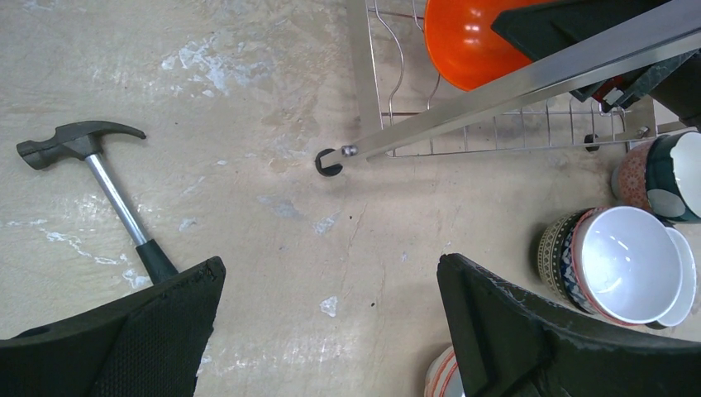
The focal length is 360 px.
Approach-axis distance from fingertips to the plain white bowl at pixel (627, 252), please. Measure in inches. Around 5.2 inches
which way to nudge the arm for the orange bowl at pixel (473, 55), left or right Right
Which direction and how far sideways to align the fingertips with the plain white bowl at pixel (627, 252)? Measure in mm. 298 millimetres right
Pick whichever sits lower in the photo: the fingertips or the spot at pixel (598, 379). The spot at pixel (598, 379)
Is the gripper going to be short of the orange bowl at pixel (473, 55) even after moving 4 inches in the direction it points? Yes
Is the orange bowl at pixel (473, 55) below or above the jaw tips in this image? Above
